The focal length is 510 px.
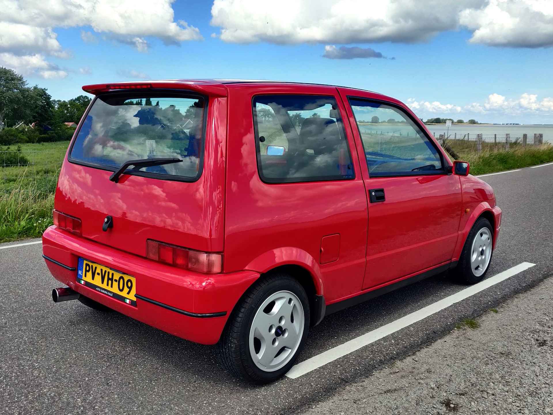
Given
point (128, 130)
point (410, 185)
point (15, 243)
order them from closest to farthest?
point (128, 130) → point (410, 185) → point (15, 243)

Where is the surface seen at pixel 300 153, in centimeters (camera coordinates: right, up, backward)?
(15, 34, -317)

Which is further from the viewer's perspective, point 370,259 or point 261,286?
point 370,259

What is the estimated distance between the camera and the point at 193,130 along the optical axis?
2848mm

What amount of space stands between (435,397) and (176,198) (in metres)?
1.83

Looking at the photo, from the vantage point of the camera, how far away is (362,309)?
426 centimetres

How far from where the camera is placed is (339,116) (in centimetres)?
346

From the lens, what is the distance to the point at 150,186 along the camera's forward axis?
288 cm

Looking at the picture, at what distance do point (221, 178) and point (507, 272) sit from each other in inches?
148

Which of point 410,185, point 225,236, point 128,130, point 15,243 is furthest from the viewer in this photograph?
point 15,243

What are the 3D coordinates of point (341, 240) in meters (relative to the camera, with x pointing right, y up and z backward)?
(0.42, -0.22, -3.30)

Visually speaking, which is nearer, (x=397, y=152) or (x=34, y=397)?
(x=34, y=397)

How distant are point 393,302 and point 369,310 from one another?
0.30 meters

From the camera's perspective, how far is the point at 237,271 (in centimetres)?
273

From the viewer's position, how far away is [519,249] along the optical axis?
241 inches

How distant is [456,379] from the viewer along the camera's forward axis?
3086mm

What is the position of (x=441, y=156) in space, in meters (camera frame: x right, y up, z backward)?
(1.38, 0.43, -4.25)

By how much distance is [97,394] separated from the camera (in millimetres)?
2865

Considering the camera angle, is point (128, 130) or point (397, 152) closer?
point (128, 130)

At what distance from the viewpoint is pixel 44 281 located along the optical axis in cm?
477

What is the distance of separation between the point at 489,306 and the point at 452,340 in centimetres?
87

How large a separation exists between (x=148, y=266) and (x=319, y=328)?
61.7 inches

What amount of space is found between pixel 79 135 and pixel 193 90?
1.14 metres
